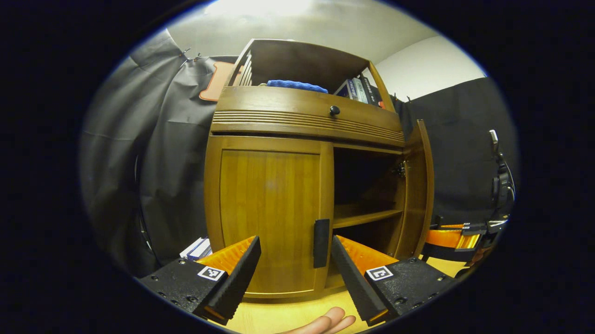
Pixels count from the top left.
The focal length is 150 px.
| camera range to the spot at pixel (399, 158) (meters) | 0.397 |
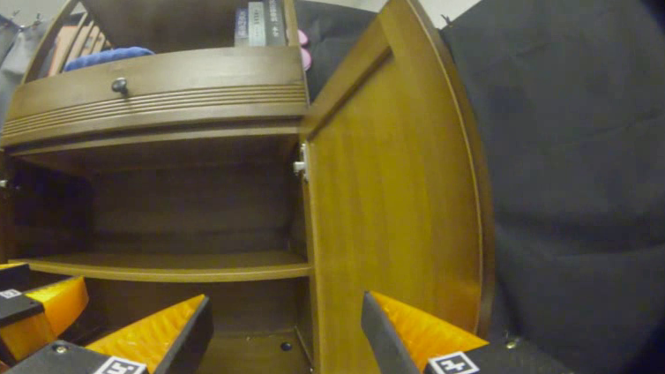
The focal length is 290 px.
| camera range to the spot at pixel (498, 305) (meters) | 0.830 |
